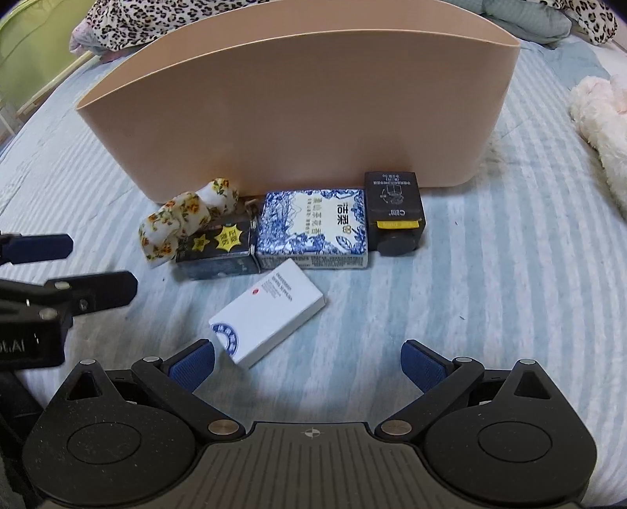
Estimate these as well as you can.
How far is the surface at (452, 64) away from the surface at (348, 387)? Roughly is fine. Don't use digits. Seven inches
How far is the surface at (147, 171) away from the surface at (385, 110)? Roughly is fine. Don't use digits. Six inches
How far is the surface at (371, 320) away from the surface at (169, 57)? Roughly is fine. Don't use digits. Twelve inches
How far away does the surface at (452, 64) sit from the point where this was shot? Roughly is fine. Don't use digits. Four inches
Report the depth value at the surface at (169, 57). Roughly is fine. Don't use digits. Eight inches
